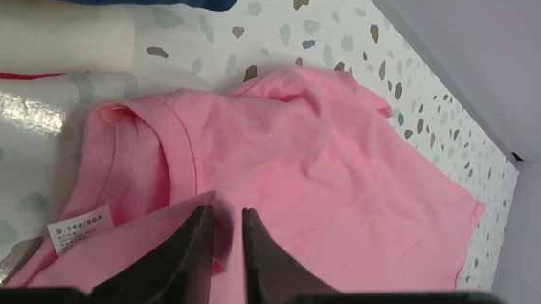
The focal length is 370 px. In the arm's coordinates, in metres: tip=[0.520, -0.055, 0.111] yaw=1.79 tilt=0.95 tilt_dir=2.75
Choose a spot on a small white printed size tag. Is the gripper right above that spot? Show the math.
Small white printed size tag: at (76, 229)
Spot straight below the gripper: (149, 185)
Gap right in the image ≈ -0.036 m
Gap up in the image ≈ -0.020 m
Image right, in the arm's axes = (cos(yaw), sin(yaw)) = (cos(1.79), sin(1.79)) = (-0.217, 0.976)
Image up, in the arm's axes = (-sin(yaw), cos(yaw)) = (-0.976, -0.217)
Move = gap right · image right + gap up · image up = -0.036 · (-0.217, 0.976) + (-0.020) · (-0.976, -0.217) = (0.027, -0.031) m
New position = tip + move = (0.520, -0.055) + (0.027, -0.031) = (0.547, -0.086) m
Distance to move = √(0.027² + (-0.031)²) = 0.041 m
Lined up (within 0.02 m)? 0.041 ≥ 0.02, so no
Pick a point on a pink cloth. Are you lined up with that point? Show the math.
Pink cloth: at (300, 146)
Spot straight below the gripper: (149, 185)
Gap right in the image ≈ 0.123 m
Gap up in the image ≈ 0.014 m
Image right, in the arm's axes = (cos(yaw), sin(yaw)) = (cos(1.79), sin(1.79)) = (-0.217, 0.976)
Image up, in the arm's axes = (-sin(yaw), cos(yaw)) = (-0.976, -0.217)
Move = gap right · image right + gap up · image up = 0.123 · (-0.217, 0.976) + 0.014 · (-0.976, -0.217) = (-0.040, 0.117) m
New position = tip + move = (0.520, -0.055) + (-0.040, 0.117) = (0.480, 0.062) m
Distance to move = √((-0.040)² + 0.117²) = 0.124 m
Lined up (within 0.02 m)? 0.124 ≥ 0.02, so no
